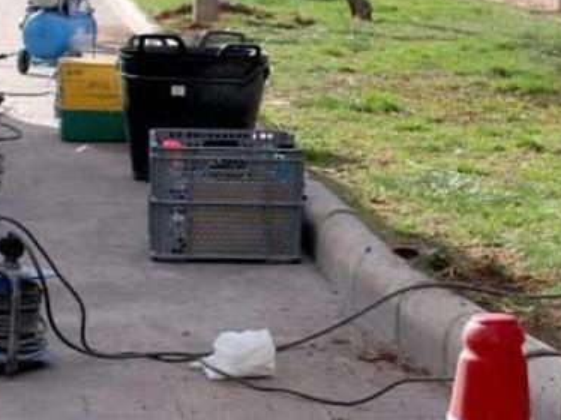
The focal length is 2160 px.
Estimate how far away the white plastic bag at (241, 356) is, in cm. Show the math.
Edges: (196, 364), (276, 360)
Actual span ≈ 22.7 cm
Span in pixels = √((276 − 196)² + (364 − 360)²) = 80 px
Depth = focal length × actual span ÷ span in pixels = 2160 × 22.7 ÷ 80 = 612.9 cm
